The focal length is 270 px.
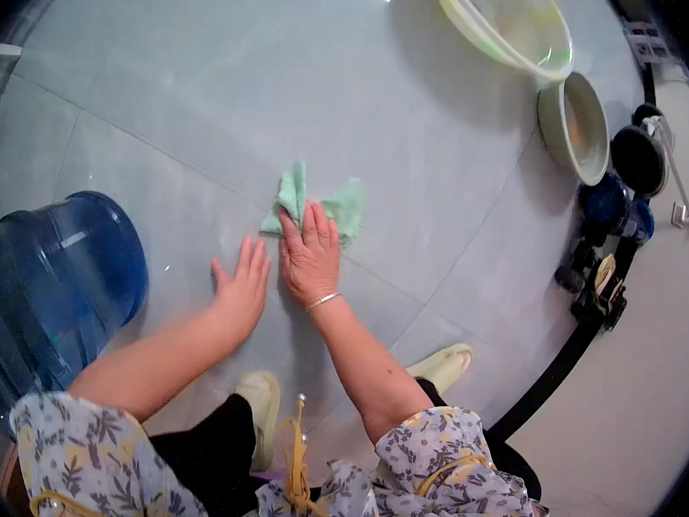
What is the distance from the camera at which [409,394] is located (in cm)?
26.9

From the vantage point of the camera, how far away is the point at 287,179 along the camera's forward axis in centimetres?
37.3

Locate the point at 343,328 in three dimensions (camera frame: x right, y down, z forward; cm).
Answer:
(-0.2, 9.5, 34.9)

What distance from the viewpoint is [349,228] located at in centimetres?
42.0

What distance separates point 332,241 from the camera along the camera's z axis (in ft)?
1.34

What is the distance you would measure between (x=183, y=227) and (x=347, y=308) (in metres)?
0.29

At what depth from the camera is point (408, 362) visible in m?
0.56

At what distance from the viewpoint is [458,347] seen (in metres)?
0.53

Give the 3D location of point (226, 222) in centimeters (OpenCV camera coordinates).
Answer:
(-18.5, -5.8, 38.3)

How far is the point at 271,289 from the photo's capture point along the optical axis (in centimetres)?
43.6

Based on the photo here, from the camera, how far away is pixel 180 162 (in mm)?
339

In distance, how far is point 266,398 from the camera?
460 mm

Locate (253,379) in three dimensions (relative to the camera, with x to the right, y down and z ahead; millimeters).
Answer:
(-177, 238, 459)
